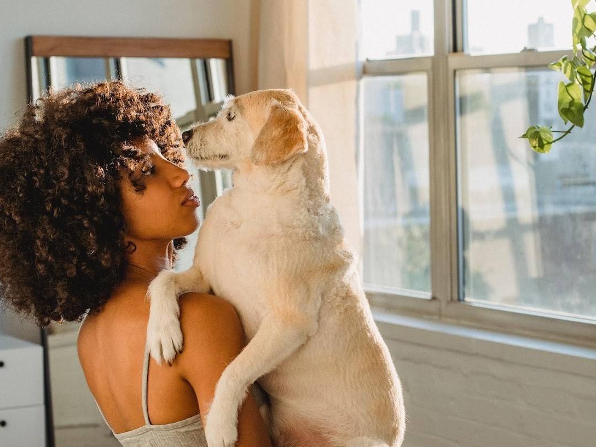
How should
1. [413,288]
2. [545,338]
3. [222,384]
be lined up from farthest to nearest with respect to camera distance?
[413,288], [545,338], [222,384]

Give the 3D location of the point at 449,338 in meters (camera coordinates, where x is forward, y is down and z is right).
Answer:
(2.74, 0.38, 0.50)

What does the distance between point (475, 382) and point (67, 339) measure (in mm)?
1461

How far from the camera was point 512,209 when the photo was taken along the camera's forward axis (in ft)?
8.92

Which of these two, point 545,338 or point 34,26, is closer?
point 545,338

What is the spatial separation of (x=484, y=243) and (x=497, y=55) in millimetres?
629

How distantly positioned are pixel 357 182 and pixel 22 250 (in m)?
1.87

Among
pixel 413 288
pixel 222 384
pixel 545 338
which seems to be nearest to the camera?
pixel 222 384

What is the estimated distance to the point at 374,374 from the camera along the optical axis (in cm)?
120

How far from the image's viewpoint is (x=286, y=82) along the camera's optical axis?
122 inches

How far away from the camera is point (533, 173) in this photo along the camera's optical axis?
264 centimetres

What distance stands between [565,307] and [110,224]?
1.75 meters

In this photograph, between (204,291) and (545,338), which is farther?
(545,338)

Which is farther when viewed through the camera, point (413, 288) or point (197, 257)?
point (413, 288)

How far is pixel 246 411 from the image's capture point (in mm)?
1103

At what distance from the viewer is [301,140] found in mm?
1261

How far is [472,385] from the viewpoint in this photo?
2667 mm

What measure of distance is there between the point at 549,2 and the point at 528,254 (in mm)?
789

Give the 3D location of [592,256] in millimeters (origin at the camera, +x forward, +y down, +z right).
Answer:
(2453, 98, 880)

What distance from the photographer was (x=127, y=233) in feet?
4.15

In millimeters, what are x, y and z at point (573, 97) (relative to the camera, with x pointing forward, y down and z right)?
(1409, -215, 470)

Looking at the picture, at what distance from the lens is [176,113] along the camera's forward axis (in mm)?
3311

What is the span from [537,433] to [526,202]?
0.73m
